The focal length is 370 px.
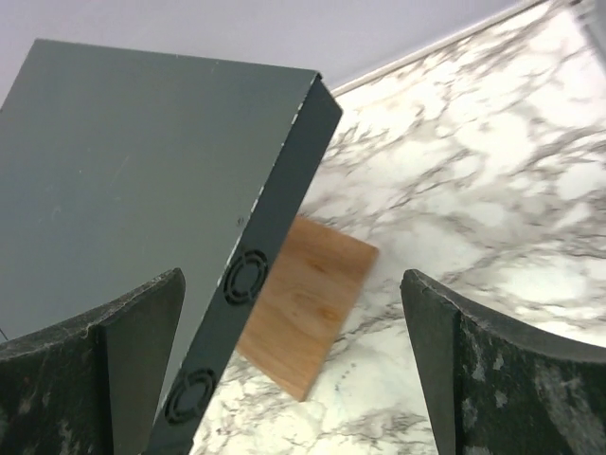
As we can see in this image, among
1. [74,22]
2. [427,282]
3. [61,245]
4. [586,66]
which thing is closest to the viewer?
[427,282]

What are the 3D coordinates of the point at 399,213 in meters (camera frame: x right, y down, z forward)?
(0.126, -0.022, 0.504)

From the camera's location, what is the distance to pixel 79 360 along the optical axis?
82mm

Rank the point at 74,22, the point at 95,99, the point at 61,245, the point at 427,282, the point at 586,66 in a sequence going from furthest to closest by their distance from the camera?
the point at 74,22 → the point at 586,66 → the point at 95,99 → the point at 61,245 → the point at 427,282

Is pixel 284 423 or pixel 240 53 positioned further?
pixel 240 53

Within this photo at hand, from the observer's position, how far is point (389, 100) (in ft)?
1.90

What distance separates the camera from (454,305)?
10.2 cm

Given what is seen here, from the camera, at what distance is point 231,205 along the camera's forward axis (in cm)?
22.1

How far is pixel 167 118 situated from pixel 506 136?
0.41 metres

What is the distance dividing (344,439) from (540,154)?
16.30 inches

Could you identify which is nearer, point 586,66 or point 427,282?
point 427,282

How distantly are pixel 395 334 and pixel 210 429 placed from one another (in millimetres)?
304

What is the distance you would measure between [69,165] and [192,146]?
0.510 feet

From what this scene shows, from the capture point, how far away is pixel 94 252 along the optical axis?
276 millimetres

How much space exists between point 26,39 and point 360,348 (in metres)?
0.64

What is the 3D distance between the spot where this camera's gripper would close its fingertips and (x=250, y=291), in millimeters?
93

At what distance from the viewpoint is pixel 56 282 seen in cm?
29.0

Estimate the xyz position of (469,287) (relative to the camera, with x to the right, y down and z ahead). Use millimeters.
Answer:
(190, 67, 429)

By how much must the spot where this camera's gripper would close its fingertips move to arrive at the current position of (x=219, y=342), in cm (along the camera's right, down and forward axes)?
(-4.8, 5.0, 7.9)

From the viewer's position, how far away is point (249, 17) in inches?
21.11

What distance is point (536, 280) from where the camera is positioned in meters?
0.40

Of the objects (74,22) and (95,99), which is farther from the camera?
(74,22)

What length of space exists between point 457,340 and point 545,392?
0.112 ft

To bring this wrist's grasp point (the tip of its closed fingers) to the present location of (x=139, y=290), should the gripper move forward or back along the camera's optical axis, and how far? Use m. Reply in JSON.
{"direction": "back", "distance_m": 0.026}

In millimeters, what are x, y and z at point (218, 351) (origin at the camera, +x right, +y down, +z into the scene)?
(-55, 75, 231)

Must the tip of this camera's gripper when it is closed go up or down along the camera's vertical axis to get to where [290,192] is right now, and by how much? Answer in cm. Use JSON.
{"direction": "up", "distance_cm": 4.3}

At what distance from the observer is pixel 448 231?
46.3 centimetres
